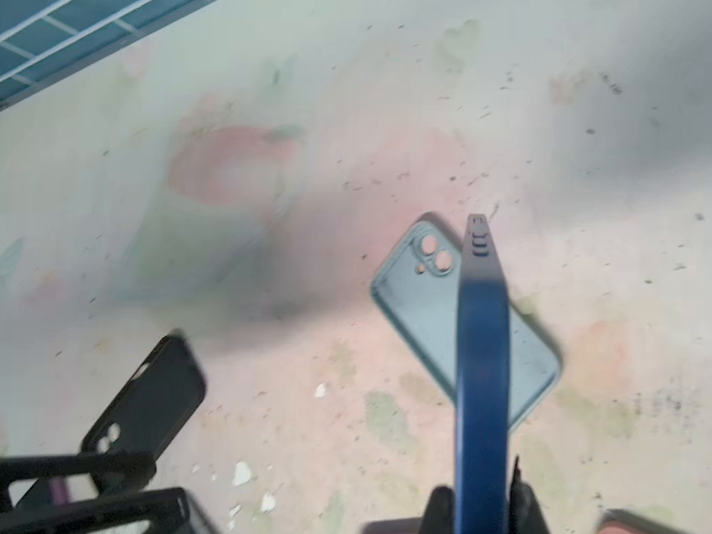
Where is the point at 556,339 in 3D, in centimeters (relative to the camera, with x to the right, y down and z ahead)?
(13.4, 4.6, 28.4)

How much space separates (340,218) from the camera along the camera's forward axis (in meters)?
0.406

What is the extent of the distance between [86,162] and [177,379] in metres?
0.307

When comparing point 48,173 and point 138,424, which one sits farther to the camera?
point 48,173

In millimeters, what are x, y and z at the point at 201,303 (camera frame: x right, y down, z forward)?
(-137, 32, 490)

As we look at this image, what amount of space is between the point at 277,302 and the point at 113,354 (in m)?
0.217

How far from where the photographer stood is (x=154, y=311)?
52.7cm

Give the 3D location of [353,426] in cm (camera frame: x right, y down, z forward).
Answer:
(0.3, 11.5, 36.9)

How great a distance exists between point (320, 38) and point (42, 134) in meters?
0.443

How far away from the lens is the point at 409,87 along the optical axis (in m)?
0.384

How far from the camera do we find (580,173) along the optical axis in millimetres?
288

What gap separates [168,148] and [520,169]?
40.0 centimetres

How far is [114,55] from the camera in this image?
0.650m

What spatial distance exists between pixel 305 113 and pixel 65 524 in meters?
0.341

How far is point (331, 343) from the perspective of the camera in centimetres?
39.1

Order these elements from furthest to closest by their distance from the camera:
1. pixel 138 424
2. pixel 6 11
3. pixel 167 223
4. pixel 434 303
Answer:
pixel 6 11 > pixel 167 223 > pixel 138 424 > pixel 434 303

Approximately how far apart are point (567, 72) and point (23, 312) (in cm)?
66.4

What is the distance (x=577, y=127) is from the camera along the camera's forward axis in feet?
0.961

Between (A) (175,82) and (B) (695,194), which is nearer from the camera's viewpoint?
(B) (695,194)

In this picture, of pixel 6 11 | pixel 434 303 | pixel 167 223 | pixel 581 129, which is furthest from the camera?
pixel 6 11

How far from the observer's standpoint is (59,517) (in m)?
0.187

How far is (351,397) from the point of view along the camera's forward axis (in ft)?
1.223

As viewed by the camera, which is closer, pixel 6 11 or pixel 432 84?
pixel 432 84
